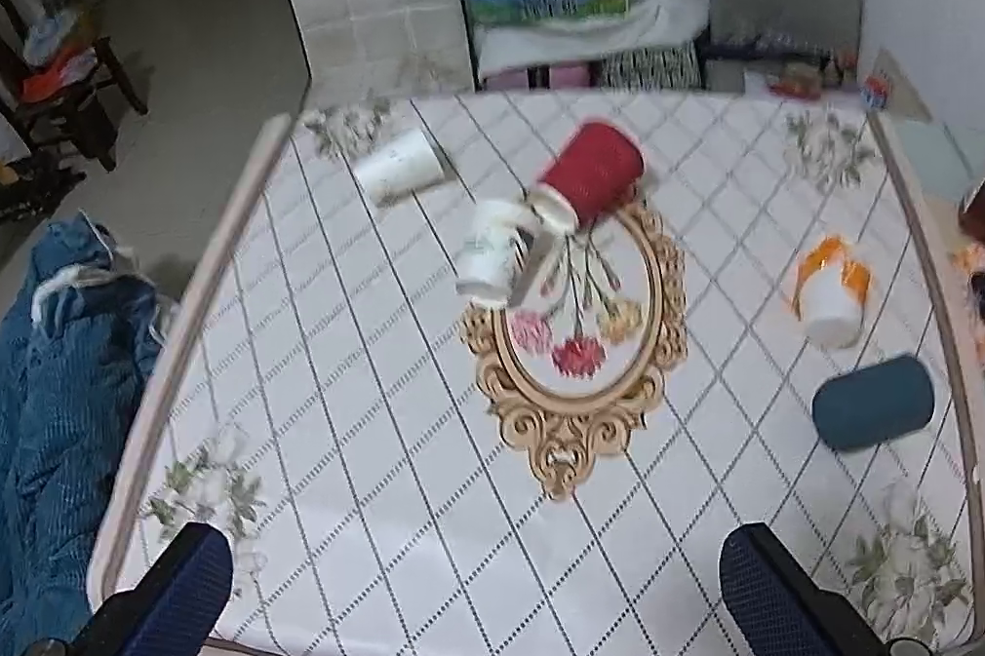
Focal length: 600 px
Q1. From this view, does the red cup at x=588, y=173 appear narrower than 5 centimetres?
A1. no

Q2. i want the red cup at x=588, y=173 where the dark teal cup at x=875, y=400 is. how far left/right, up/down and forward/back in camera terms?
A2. right: 24.5 centimetres; down: 23.6 centimetres; back: 15.3 centimetres

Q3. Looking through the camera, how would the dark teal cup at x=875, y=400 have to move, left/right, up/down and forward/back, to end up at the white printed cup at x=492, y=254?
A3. left: 34.9 centimetres; up: 14.2 centimetres; forward: 13.7 centimetres

